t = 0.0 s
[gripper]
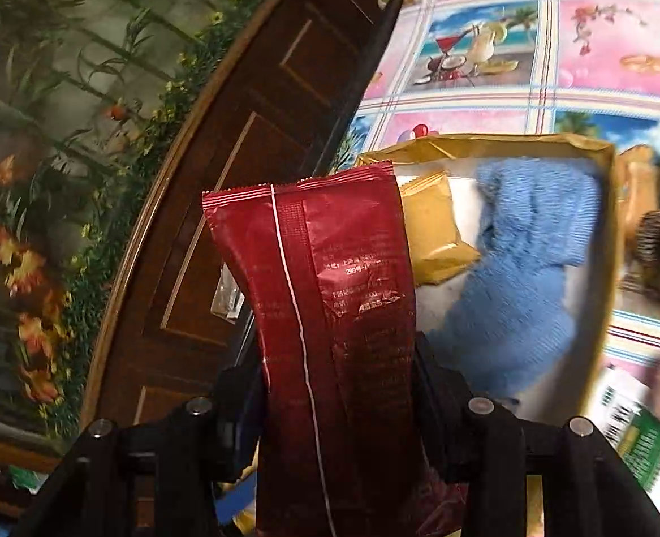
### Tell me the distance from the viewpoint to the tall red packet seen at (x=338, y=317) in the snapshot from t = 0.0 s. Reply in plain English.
It's about 10cm away.

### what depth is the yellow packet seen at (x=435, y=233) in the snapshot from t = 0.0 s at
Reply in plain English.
19cm from the camera.

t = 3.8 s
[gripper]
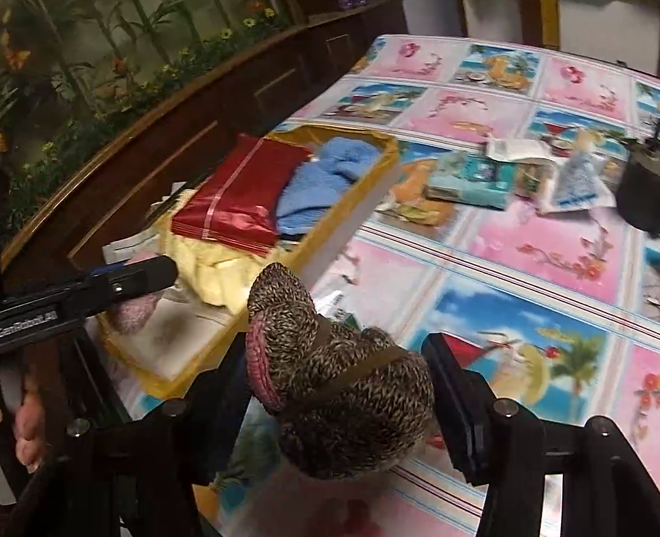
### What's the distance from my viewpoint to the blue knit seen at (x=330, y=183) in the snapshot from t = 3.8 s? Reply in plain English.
Roughly 28cm.

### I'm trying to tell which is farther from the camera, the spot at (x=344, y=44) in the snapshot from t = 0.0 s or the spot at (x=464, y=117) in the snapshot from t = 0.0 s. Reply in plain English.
It's the spot at (x=344, y=44) in the snapshot from t = 0.0 s.

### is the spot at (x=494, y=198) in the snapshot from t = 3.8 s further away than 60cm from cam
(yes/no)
No.

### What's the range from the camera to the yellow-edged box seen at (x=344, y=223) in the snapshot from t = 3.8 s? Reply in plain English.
It's 27cm away.

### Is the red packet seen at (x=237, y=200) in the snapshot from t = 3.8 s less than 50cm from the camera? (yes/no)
Yes.

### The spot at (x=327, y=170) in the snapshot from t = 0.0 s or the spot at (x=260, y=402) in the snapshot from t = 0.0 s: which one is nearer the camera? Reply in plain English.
Looks like the spot at (x=260, y=402) in the snapshot from t = 0.0 s.

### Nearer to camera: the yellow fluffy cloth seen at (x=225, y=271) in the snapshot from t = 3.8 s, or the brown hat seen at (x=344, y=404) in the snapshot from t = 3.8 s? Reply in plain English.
The brown hat is nearer the lens.

